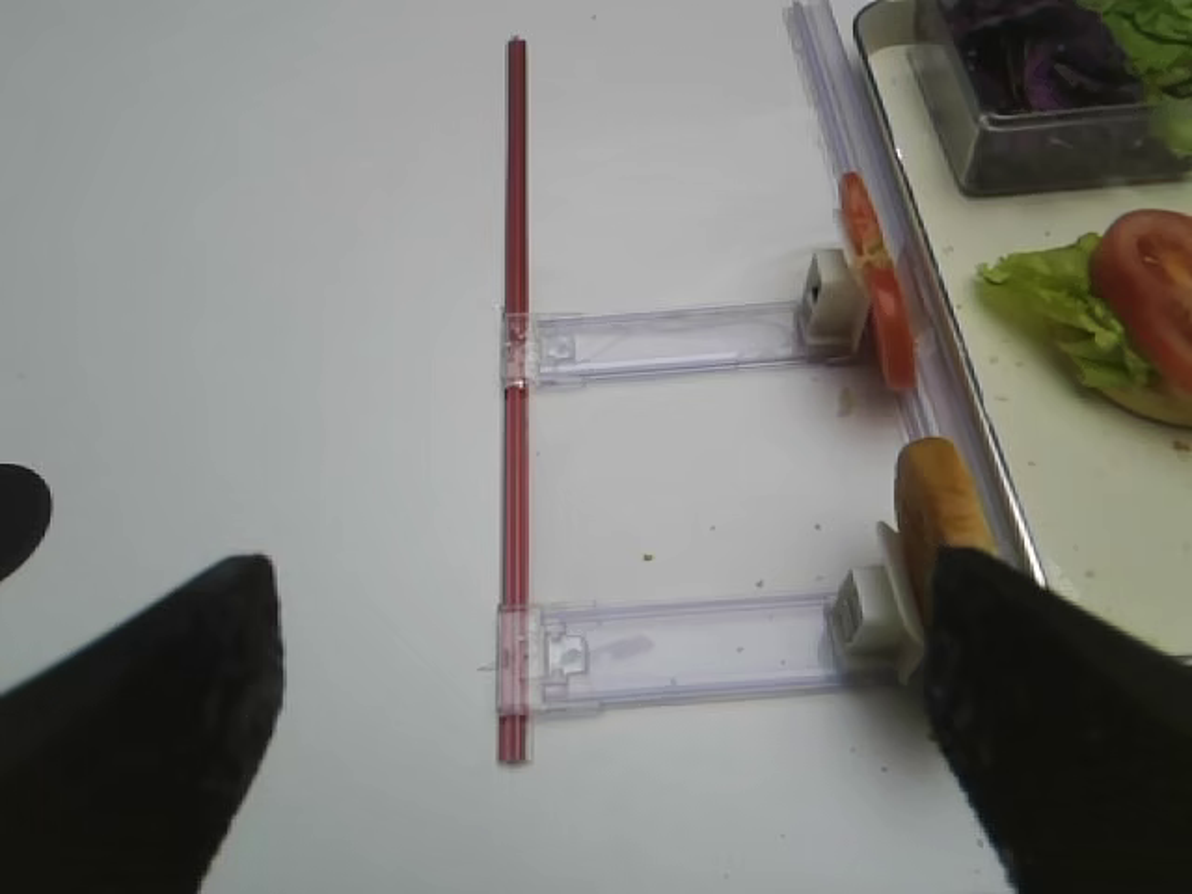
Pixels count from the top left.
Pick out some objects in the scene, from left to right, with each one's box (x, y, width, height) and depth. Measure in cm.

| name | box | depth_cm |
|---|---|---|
| red rod | [497, 37, 32, 727] | 31.8 |
| clear plastic rail | [497, 523, 427, 192] | 33.2 |
| clear plastic rail | [503, 248, 365, 139] | 38.5 |
| tomato slice | [840, 171, 45, 88] | 35.9 |
| white tray | [855, 0, 337, 656] | 35.4 |
| tomato slice | [862, 266, 54, 125] | 33.8 |
| brown bread roll | [894, 438, 102, 188] | 26.1 |
| clear plastic container | [911, 0, 281, 196] | 42.3 |
| purple cabbage | [942, 0, 202, 114] | 45.6 |
| green lettuce leaf | [978, 233, 175, 156] | 38.0 |
| tomato slice | [1090, 210, 102, 181] | 36.4 |

